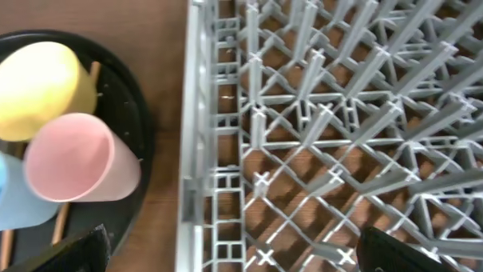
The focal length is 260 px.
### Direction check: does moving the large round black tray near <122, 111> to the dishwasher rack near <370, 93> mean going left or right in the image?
right

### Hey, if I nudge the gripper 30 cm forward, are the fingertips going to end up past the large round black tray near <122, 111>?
Yes.

